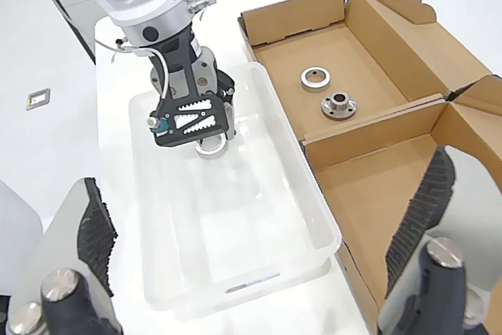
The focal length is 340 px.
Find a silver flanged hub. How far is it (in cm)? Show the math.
Position in the image: (339, 107)
Edge pixels: (322, 111), (354, 100)
Apparent size = sqrt((354 - 322)**2 + (111 - 100)**2) = 34 px
Physical size ~ 5.5 cm
Distance = focal length * physical size / apparent size = 340 * 5.5 / 34 = 55.0 cm
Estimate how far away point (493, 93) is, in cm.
47.3
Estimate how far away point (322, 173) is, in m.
0.478
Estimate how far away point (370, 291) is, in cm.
38.1
